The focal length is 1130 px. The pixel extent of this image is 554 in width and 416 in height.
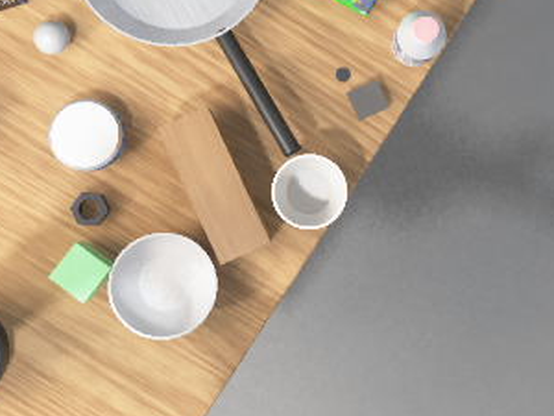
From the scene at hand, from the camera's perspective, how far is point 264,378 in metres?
2.24

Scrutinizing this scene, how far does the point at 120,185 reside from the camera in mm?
1420

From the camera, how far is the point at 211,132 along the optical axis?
133.3cm

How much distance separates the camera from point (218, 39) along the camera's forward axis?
1374 mm

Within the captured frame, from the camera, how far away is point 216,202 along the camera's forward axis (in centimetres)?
133.4
